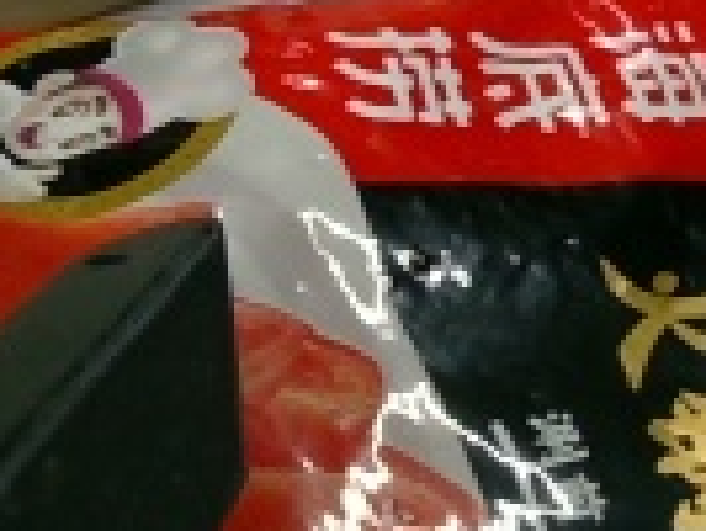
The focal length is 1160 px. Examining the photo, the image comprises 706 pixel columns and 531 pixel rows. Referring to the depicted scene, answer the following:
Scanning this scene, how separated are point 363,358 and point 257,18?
0.054m

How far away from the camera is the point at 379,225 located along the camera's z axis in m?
0.144

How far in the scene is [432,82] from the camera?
157 millimetres

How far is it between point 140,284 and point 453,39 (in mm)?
88

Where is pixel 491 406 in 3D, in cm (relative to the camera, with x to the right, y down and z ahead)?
(1.7, 1.7, 13.8)

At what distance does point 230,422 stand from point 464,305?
5.1 cm

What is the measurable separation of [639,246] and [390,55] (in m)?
0.043

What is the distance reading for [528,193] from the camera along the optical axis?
0.151m

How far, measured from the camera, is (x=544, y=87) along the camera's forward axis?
163mm

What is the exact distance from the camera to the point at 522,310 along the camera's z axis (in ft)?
0.472

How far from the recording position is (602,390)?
0.463 feet

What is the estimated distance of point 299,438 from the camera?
0.434 feet

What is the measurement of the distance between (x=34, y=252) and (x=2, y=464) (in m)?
0.071

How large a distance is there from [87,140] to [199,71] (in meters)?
0.017

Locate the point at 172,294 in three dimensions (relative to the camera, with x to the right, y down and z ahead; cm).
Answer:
(-1.2, 0.2, 8.7)

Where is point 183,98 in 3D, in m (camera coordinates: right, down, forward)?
(-0.021, -0.022, 0.154)

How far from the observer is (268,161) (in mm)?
146

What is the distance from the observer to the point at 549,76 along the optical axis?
164mm
